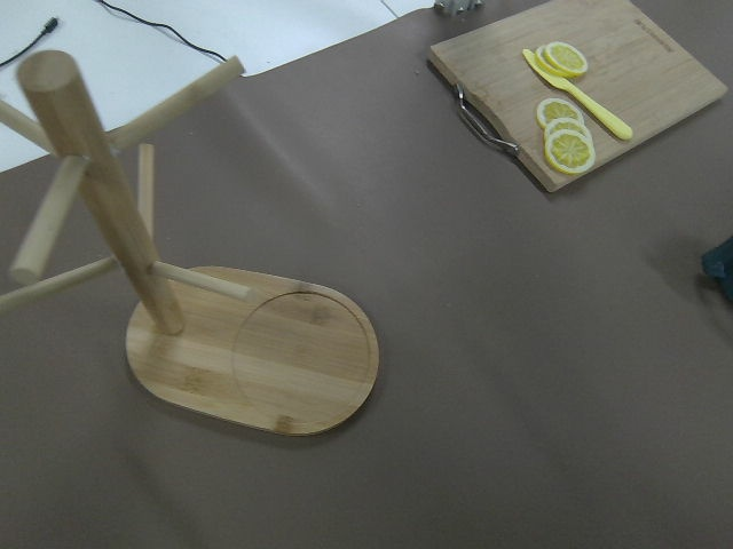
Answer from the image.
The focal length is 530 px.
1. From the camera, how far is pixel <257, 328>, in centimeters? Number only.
47.2
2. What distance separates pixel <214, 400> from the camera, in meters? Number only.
0.438
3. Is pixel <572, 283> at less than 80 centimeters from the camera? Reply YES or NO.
YES.
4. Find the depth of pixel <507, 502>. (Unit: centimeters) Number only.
44.0
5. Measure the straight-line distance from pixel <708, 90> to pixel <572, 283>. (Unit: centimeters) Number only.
37.0
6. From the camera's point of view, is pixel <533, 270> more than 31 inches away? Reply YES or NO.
NO.
